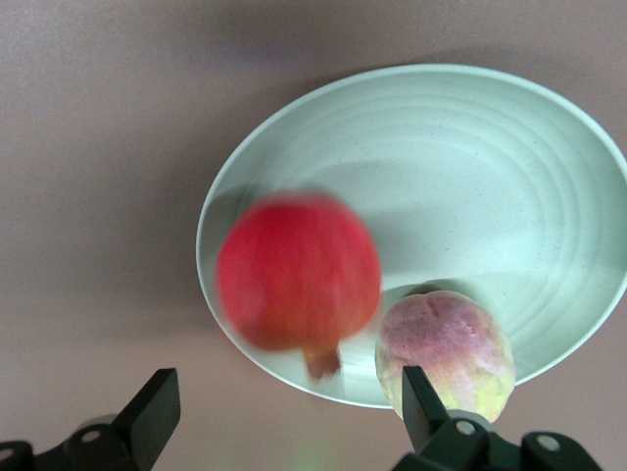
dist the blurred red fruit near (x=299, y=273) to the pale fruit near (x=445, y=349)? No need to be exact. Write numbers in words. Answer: Eighty-six millimetres
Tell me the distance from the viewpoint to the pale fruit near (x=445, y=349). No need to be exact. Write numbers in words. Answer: One hundred eighty-six millimetres
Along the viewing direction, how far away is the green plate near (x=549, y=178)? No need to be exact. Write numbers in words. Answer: One hundred eighty-three millimetres
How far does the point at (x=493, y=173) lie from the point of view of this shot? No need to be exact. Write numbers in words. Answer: One hundred eighty-seven millimetres
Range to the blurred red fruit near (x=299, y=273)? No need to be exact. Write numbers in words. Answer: One hundred sixty millimetres
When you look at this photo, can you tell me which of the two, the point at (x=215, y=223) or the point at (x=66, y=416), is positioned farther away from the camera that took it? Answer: The point at (x=66, y=416)
